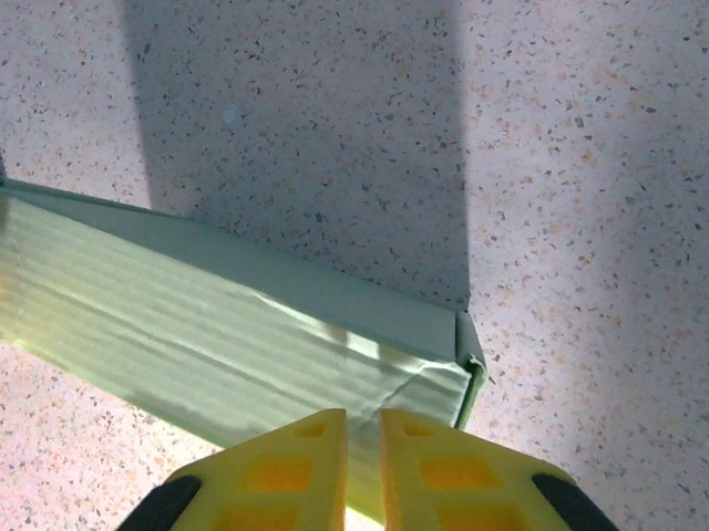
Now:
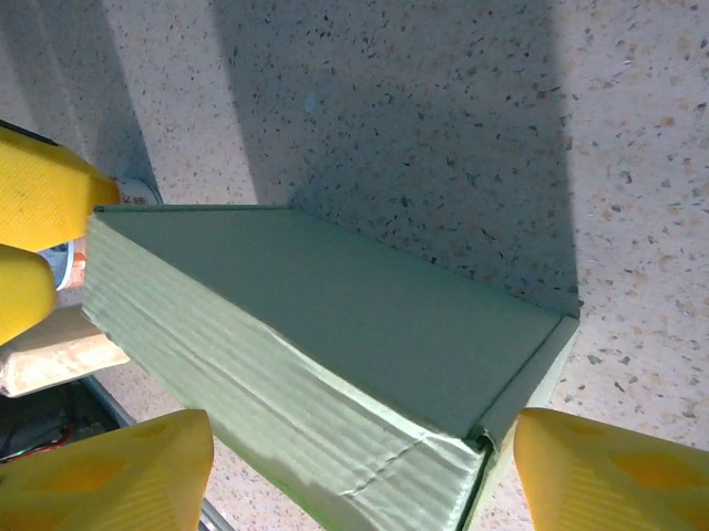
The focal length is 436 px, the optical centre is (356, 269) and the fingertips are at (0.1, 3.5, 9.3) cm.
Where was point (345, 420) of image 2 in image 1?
[341, 371]
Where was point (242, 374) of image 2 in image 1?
[215, 346]
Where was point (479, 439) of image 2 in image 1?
[465, 366]
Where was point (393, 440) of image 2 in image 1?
[390, 380]
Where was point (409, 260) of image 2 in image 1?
[323, 269]
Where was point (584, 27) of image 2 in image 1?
[476, 102]
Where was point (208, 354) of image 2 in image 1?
[169, 332]
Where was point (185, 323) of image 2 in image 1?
[137, 302]
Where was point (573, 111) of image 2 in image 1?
[466, 161]
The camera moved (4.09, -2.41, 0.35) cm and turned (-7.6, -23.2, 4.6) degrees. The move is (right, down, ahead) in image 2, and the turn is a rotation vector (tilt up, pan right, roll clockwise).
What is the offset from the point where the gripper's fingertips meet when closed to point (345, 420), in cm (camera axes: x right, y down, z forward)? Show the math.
Same point in image 1: (341, 371)
Lens distortion: small
Without the rotation = (341, 371) rotated by (7.6, 23.2, -4.6) degrees = (530, 310)
Disparity in x = 530 - 345 = 185 px
Pixels from centre = 530 - 356 = 174 px
Depth = (focal length * move right - pixels from centre * move ahead) / disparity = (436 * 4.09 - 174 * 0.35) / 185 = (1783.24 - 60.9) / 185 = 1722.34 / 185 = 9.3 cm
Right of the camera = (x - centre x) * depth / focal length = (345 - 356) * 9.3 / 436 = -0.2 cm
Down from the camera = (y - centre y) * depth / focal length = (420 - 269) * 9.3 / 436 = 3.2 cm
From the fingertips = (right, down, depth) - fingertips = (-0.2, 3.2, 9.3) - (0.1, 3.5, 9.3) = (-0.3, -0.3, 0.0) cm
Between the fingers? yes
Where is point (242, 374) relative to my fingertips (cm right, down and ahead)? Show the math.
Same point in image 1: (215, 346)
Lens distortion: small
Without the rotation = (215, 346) rotated by (7.6, 23.2, -4.6) degrees = (401, 288)
Disparity in x = 401 - 242 = 159 px
Pixels from centre = 401 - 356 = 45 px
Depth = (focal length * move right - pixels from centre * move ahead) / disparity = (436 * 4.09 - 45 * 0.35) / 159 = (1783.24 - 15.75) / 159 = 1767.49 / 159 = 11.1 cm
Right of the camera = (x - centre x) * depth / focal length = (242 - 356) * 11.1 / 436 = -2.9 cm
Down from the camera = (y - centre y) * depth / focal length = (374 - 269) * 11.1 / 436 = 2.7 cm
From the fingertips = (right, down, depth) - fingertips = (-2.9, 2.7, 11.1) - (0.1, 3.5, 9.3) = (-3.0, -0.8, 1.8) cm
Between the fingers? no
